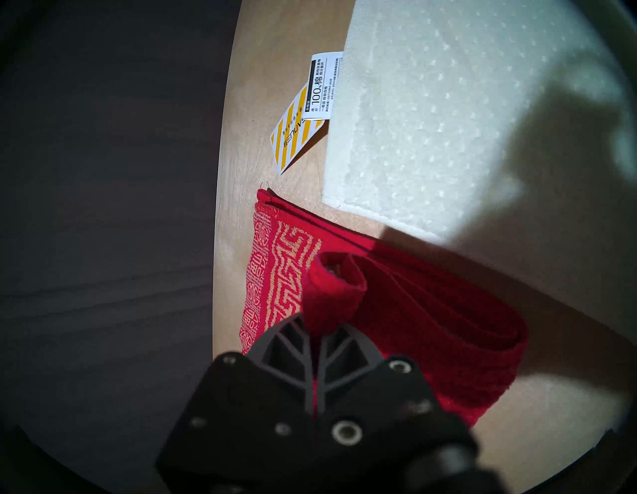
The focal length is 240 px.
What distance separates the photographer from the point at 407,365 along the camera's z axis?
0.241ft

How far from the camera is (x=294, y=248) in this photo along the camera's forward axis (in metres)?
0.190

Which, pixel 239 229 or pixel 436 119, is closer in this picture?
pixel 436 119

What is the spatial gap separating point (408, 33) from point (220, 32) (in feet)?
2.717

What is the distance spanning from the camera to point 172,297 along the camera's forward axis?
2.868 feet

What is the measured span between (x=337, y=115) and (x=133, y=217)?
809 millimetres

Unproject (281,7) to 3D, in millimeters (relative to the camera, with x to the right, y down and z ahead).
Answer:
(-30, -215, 182)

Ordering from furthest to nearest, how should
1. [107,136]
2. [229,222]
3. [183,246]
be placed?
[183,246] → [107,136] → [229,222]

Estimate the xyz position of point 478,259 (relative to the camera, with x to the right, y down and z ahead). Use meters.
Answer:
(0.073, 0.006, 0.102)

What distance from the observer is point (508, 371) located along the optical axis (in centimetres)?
8.4

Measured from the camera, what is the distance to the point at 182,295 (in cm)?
89.9

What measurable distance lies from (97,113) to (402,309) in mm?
837

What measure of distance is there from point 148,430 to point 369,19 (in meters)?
1.668

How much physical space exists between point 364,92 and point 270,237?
0.134 m

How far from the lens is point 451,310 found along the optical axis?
10.1cm

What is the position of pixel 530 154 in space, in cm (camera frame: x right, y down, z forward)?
(8.4, -3.5, 8.0)

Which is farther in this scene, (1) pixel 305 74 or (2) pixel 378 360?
(1) pixel 305 74

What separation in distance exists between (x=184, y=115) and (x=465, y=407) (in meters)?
0.889

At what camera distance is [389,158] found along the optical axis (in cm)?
12.3

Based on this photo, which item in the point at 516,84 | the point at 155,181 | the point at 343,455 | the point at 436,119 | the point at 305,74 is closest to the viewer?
the point at 343,455

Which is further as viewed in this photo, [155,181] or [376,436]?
[155,181]

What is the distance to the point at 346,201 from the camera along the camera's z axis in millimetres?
147

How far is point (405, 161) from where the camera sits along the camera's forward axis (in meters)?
0.118
